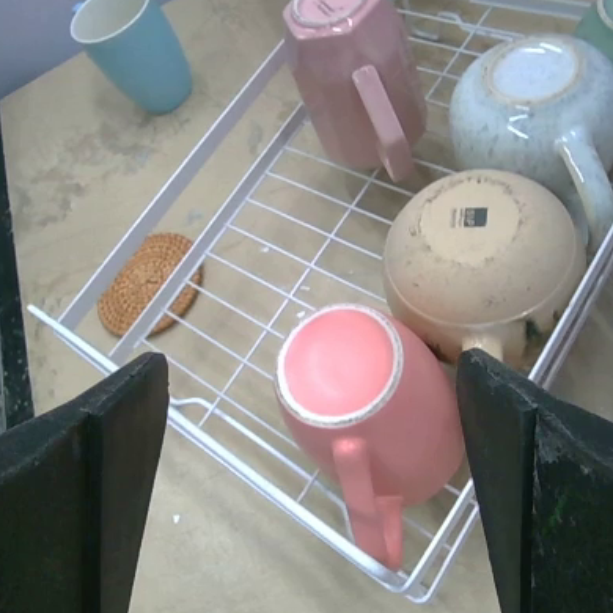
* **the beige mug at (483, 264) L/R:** right
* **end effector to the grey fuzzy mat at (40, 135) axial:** can't see any grey fuzzy mat
